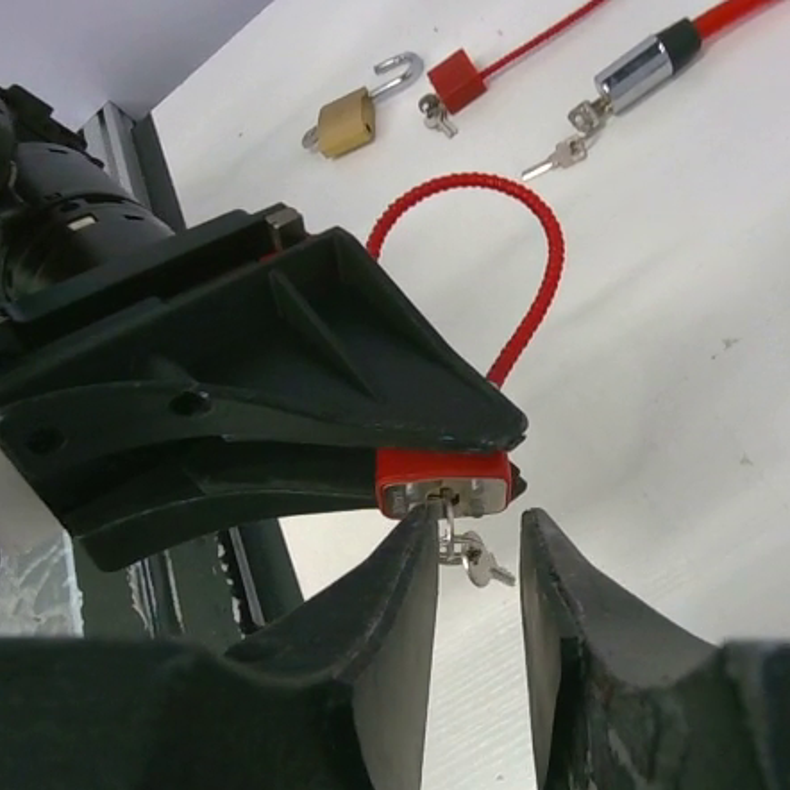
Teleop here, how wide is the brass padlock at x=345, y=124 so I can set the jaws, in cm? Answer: 5
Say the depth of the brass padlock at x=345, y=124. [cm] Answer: 50
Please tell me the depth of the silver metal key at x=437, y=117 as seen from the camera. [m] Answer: 0.48
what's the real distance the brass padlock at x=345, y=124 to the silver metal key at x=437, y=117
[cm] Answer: 7
